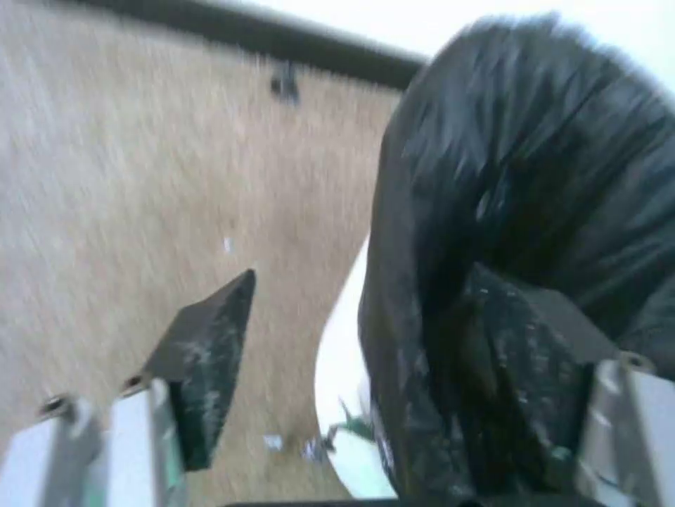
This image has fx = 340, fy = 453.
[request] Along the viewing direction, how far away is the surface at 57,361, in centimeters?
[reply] 32.5 cm.
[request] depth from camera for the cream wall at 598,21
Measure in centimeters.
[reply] 46.5 cm.
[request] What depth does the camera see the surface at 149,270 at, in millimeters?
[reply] 371 mm.
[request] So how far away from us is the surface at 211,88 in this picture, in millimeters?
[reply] 456 mm.
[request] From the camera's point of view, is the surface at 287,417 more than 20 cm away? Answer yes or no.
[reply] Yes.
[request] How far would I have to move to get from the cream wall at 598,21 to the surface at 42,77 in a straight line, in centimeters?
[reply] 71.6 cm.
